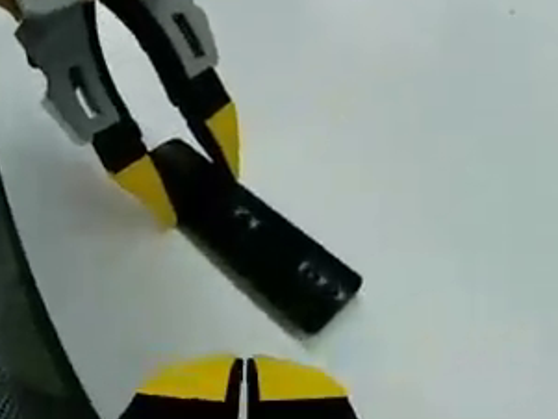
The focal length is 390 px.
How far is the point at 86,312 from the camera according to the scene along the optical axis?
182 millimetres

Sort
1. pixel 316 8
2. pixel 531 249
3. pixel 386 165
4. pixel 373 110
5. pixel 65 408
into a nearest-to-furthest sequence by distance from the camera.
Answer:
pixel 65 408 < pixel 531 249 < pixel 386 165 < pixel 373 110 < pixel 316 8

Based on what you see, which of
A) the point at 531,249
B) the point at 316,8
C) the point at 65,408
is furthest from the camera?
the point at 316,8

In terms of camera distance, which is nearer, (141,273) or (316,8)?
(141,273)

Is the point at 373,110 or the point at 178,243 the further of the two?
the point at 373,110

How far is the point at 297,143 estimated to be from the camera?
258 mm

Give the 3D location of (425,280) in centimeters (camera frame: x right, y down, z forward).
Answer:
(7.7, 3.8, 19.4)

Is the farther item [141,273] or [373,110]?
[373,110]

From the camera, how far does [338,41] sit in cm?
34.6

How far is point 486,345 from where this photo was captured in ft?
0.55

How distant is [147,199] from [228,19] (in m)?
0.27

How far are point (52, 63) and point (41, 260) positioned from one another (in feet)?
0.39

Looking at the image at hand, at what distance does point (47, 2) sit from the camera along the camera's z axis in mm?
111

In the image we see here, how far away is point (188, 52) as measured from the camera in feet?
0.61

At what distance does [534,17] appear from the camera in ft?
1.34

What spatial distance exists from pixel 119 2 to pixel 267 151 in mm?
132

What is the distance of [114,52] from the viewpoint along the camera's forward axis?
349 millimetres

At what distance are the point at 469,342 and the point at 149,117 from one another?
0.26 meters

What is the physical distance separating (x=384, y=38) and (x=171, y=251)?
0.951ft

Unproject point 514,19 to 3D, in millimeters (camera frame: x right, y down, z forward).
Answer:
(313, -231, 396)

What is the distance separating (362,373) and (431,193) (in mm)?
118

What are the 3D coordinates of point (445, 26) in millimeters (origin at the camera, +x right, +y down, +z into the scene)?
(189, -194, 370)

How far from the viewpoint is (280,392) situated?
0.281 feet
